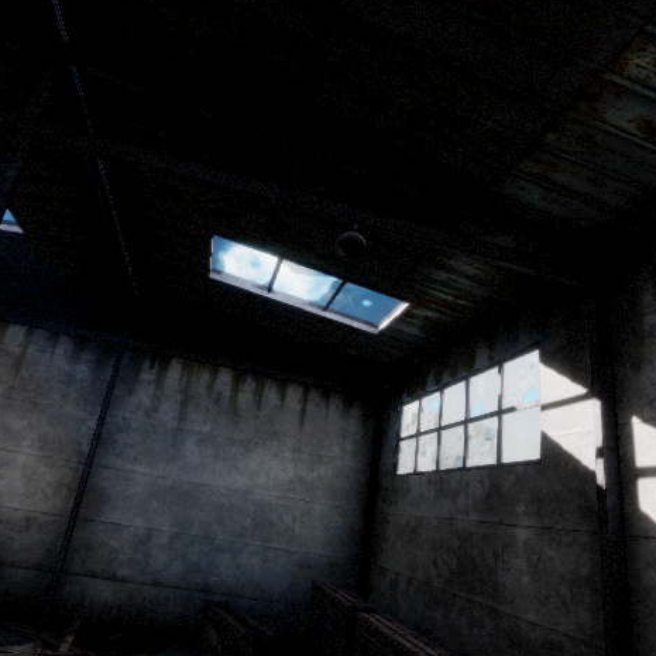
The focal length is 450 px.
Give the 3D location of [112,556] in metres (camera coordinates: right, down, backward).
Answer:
(-5.50, 5.83, -10.63)

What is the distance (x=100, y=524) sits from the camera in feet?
35.5

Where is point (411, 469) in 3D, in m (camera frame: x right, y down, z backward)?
(5.87, 10.17, -32.08)

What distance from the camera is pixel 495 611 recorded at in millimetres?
7268

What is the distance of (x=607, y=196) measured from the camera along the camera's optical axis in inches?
251

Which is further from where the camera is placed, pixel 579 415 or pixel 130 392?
pixel 130 392

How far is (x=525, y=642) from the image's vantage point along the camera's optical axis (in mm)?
6543

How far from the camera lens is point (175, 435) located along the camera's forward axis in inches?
477

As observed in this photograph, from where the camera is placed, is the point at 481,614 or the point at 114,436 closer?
the point at 481,614

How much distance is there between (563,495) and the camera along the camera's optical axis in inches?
262

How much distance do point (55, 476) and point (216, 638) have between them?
6017 mm

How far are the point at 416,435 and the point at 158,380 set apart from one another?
7.30m

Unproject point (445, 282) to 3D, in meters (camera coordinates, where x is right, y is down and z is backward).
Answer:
(2.20, -0.82, -8.93)

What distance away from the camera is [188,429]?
12.3 metres

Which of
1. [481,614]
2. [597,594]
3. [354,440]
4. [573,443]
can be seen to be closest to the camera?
[597,594]

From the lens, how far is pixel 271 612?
11.2 m

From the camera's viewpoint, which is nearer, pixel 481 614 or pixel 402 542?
pixel 481 614

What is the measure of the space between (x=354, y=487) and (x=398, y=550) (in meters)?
2.49

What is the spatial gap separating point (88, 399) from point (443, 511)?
31.2ft

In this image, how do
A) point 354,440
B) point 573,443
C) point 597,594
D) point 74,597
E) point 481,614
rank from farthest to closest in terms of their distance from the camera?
point 354,440
point 74,597
point 481,614
point 573,443
point 597,594

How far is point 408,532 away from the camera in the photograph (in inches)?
419

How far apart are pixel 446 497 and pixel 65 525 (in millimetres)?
9320

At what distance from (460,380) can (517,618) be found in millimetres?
4772
